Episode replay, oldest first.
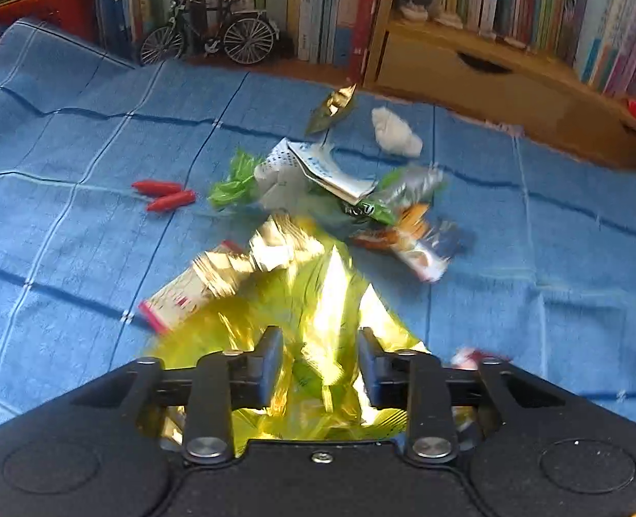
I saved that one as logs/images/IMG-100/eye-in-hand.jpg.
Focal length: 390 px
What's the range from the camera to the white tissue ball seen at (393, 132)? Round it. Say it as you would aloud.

Thirty-five centimetres

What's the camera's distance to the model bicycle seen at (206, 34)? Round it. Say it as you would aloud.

Forty centimetres

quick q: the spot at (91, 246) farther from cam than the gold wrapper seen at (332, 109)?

No

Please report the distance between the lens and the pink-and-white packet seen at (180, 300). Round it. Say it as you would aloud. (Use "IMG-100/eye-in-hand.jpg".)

Twenty-six centimetres

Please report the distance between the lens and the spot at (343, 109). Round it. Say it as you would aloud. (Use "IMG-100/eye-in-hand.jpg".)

Thirty-six centimetres

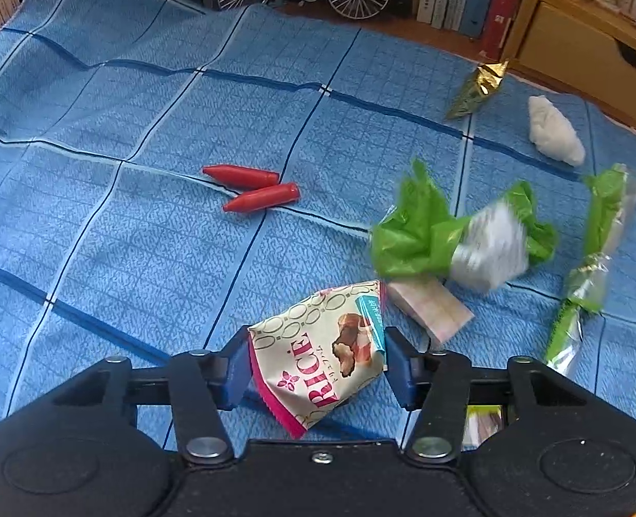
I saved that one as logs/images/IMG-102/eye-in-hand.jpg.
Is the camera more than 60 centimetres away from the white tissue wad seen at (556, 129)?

No

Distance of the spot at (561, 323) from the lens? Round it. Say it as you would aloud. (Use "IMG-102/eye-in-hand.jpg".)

Eighteen centimetres

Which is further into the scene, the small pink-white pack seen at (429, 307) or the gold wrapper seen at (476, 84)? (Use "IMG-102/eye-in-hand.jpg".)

The gold wrapper

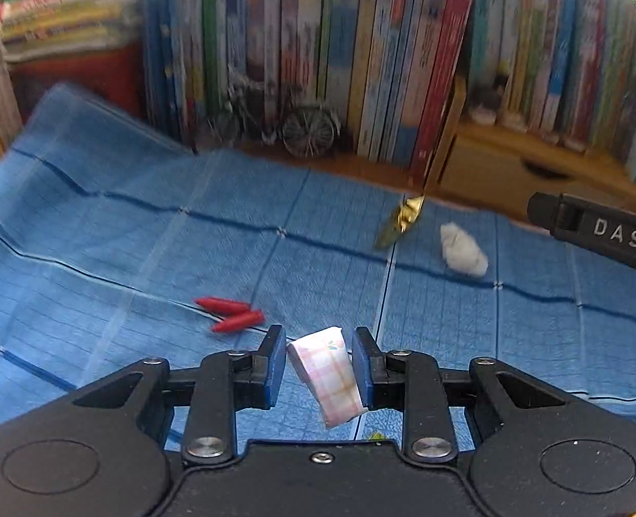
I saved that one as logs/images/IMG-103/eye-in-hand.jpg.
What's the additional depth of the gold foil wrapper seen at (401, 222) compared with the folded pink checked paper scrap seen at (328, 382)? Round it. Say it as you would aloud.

Twenty-three centimetres

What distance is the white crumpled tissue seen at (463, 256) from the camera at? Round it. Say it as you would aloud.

Thirty-five centimetres

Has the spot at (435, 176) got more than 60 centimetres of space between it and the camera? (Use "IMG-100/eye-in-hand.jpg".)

No

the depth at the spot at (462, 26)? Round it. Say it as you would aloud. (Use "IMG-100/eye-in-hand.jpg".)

Thirty-seven centimetres

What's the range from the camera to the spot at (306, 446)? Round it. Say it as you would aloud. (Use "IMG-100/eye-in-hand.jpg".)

Six centimetres

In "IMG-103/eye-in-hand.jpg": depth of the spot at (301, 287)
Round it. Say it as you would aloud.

Thirty-four centimetres

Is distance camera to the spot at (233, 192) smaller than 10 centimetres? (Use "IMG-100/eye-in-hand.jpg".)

No

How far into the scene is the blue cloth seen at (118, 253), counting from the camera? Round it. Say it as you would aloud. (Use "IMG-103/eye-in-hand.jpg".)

Thirty-four centimetres

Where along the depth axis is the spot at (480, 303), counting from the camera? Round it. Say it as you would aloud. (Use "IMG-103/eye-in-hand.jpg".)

Thirty-four centimetres

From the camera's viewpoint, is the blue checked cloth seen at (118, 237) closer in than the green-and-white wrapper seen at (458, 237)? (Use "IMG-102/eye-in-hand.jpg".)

No

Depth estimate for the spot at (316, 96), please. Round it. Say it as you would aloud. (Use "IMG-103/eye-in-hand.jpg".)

Forty-two centimetres

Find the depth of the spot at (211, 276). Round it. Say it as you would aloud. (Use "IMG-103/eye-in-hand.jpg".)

Thirty-four centimetres

